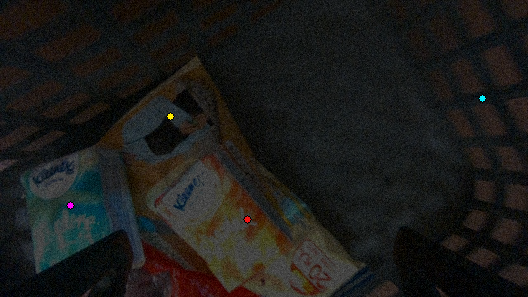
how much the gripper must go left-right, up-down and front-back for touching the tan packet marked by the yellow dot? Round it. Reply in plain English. The fingertips need to go 0.06 m to the left, 0.01 m up and 0.10 m forward.
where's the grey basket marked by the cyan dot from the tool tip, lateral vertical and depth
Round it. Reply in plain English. Estimate: 0.15 m to the right, 0.02 m up and 0.11 m forward.
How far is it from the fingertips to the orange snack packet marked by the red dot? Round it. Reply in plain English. 0.06 m in a straight line.
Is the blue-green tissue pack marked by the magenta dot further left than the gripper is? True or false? true
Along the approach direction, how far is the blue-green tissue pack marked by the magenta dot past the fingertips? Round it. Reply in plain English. Roughly 0.05 m.
